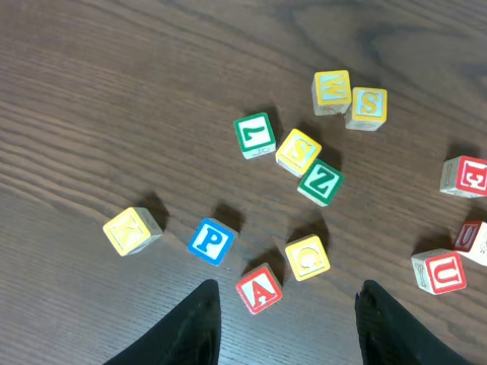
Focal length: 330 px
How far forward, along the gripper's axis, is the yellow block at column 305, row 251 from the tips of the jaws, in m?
0.149 meters
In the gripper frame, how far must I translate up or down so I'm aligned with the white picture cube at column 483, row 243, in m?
down by 0.095 meters
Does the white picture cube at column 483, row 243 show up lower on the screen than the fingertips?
no
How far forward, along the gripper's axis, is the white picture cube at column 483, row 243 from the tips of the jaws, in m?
0.155 meters
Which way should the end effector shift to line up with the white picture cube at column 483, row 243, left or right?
right
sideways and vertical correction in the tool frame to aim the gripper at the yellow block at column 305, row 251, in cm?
right by 1.6 centimeters, down by 9.9 centimeters
